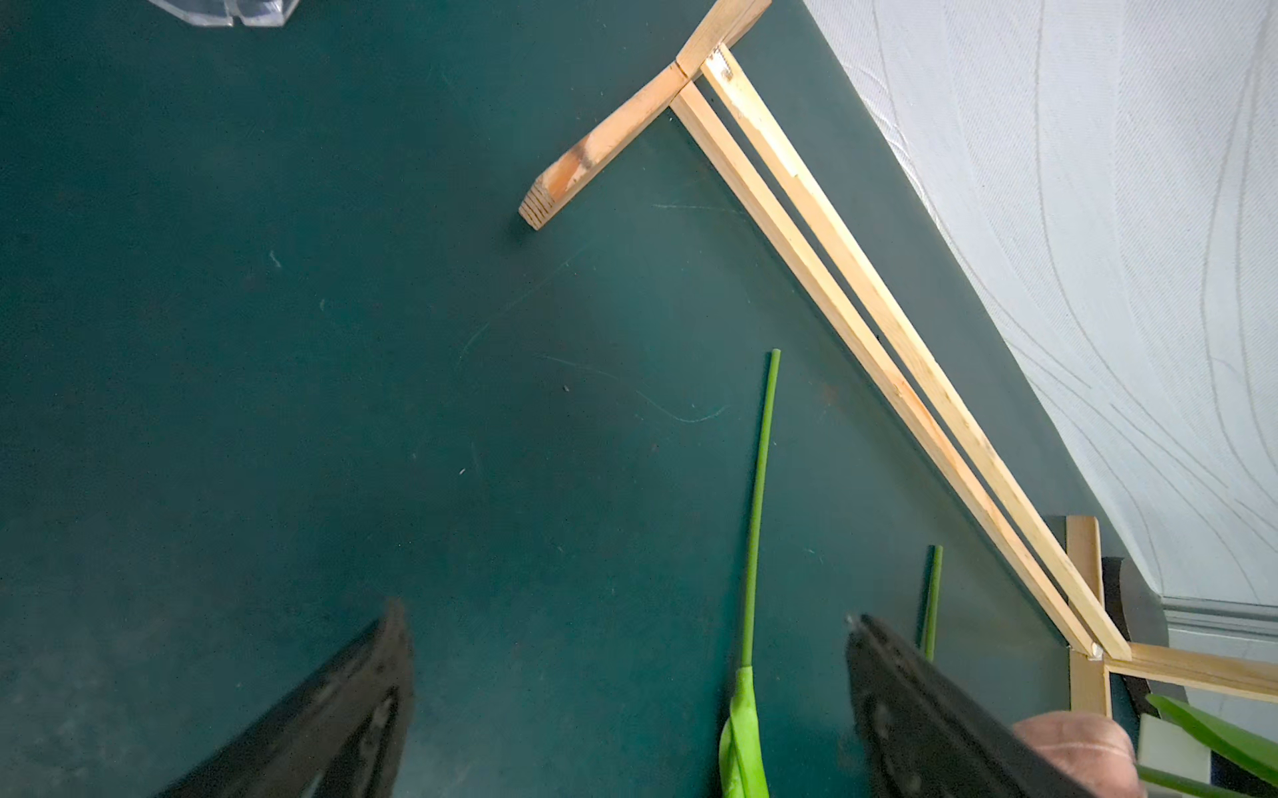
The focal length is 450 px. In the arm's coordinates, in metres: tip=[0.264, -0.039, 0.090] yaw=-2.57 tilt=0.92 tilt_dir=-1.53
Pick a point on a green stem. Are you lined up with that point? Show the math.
Green stem: at (765, 430)
Going straight down, the gripper lands at: (507, 593)
Gap right in the picture ≈ 0.142 m
Gap up in the picture ≈ 0.071 m
Picture right, in the arm's axes = (cos(yaw), sin(yaw)) = (cos(-2.57), sin(-2.57)) = (-0.841, -0.541)
Picture up, in the arm's axes = (-sin(yaw), cos(yaw)) = (0.541, -0.841)
Move = gap right × picture right + gap up × picture up = 0.142 × (-0.841, -0.541) + 0.071 × (0.541, -0.841) = (-0.081, -0.137) m
New position = tip + move = (0.264, -0.039) + (-0.081, -0.137) = (0.183, -0.176) m
Length of the move = √((-0.081)² + (-0.137)²) = 0.159 m
Lined up (within 0.02 m)? 0.159 ≥ 0.02, so no
